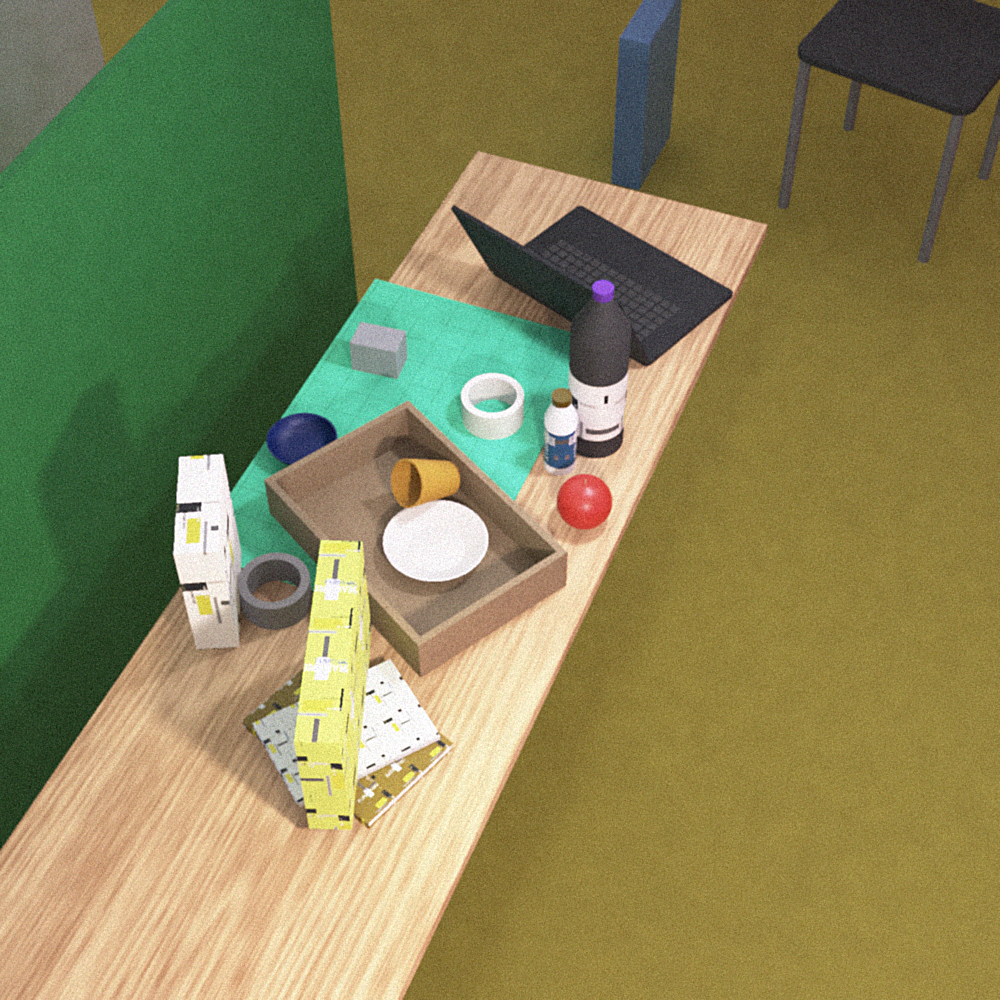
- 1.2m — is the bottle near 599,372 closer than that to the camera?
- No
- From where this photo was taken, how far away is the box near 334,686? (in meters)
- Approximately 2.01m
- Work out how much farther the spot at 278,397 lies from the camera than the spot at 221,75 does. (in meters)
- Approximately 0.59m
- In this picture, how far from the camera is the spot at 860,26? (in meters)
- Approximately 3.92m
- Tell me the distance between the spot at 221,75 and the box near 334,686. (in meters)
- Approximately 1.15m
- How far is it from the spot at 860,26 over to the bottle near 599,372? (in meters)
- Approximately 1.90m
